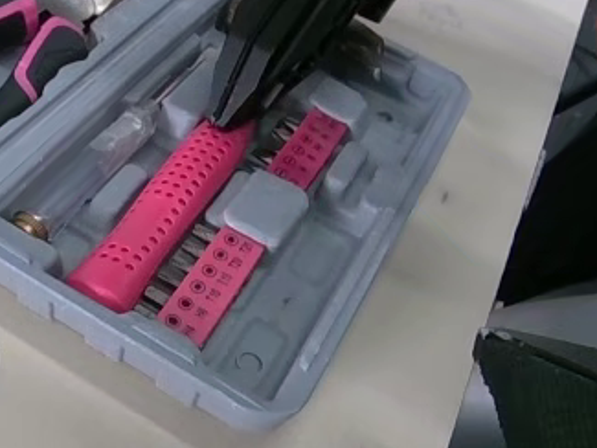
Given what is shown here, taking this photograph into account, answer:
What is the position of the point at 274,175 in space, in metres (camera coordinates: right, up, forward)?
(-0.009, 0.017, 0.260)

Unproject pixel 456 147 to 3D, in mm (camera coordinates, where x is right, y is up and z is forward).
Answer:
(68, 32, 334)

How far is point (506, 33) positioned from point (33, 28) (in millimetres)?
250

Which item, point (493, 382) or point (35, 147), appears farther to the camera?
point (35, 147)

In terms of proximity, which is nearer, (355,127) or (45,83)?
(45,83)

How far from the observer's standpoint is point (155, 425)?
0.668 ft

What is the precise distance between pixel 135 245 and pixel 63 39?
0.10 meters

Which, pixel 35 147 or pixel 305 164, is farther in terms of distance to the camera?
pixel 305 164

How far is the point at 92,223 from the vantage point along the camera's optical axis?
234 millimetres

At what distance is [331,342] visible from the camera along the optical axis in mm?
220

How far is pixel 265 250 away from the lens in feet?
0.79

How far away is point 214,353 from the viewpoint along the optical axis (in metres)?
0.21

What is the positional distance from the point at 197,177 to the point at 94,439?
0.10 meters

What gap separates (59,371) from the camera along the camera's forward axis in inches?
8.05

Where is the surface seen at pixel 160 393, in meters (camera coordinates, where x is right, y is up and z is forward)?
(-0.042, -0.052, 0.211)

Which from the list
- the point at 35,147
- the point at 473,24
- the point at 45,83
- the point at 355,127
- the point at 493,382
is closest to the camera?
the point at 493,382

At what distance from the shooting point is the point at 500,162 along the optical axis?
0.34 m

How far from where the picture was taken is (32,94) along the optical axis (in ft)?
0.84

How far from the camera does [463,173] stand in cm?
32.4

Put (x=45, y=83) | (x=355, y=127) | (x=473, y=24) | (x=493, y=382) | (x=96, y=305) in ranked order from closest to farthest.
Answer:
(x=493, y=382), (x=96, y=305), (x=45, y=83), (x=355, y=127), (x=473, y=24)

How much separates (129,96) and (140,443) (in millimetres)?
134

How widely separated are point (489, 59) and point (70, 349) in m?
0.27

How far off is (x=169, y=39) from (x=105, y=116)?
0.05 m
